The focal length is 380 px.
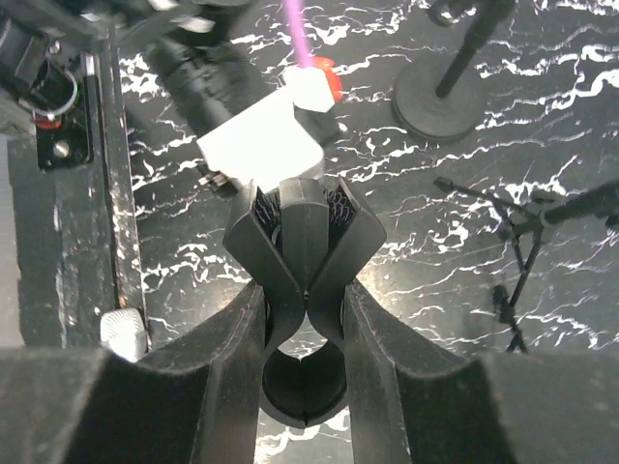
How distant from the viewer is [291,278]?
13.2 cm

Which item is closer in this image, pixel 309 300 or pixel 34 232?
pixel 309 300

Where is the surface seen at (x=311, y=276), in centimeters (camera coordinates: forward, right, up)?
(13.6, 0.1, -1.5)

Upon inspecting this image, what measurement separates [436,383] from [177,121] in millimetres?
511

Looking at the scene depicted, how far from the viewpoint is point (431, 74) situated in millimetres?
461

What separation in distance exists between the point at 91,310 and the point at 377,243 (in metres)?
0.447

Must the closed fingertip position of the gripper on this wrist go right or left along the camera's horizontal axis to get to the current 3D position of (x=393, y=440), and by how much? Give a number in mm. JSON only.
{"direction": "right", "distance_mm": 16}

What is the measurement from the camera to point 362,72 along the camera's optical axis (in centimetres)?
48.8

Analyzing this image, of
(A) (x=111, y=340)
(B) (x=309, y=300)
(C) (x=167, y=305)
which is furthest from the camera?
(C) (x=167, y=305)

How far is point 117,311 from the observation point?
16.78 inches

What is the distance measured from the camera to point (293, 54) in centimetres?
49.5

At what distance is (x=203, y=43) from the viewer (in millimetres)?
206

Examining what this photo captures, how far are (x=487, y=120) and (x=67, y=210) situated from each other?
54.3 cm

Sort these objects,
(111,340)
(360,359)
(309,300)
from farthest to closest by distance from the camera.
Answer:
(111,340), (309,300), (360,359)

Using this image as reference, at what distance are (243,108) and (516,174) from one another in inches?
14.36

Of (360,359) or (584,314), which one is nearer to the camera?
(360,359)

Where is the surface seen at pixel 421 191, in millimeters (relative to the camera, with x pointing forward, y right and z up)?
(457, 134, 53)

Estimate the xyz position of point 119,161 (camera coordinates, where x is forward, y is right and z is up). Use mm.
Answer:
(489, -247, 96)

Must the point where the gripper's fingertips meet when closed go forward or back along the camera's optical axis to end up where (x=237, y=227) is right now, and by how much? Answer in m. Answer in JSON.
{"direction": "back", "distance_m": 0.026}

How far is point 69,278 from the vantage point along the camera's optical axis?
18.31 inches

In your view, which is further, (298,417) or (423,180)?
(423,180)

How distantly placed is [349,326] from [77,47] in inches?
9.11

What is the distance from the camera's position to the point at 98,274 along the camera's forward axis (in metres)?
0.465

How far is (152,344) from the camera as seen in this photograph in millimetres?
445

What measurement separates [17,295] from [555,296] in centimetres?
64.2

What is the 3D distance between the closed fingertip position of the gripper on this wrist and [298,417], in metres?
0.053

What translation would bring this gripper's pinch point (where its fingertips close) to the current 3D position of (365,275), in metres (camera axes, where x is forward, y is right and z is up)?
(0.295, 0.066, -0.026)
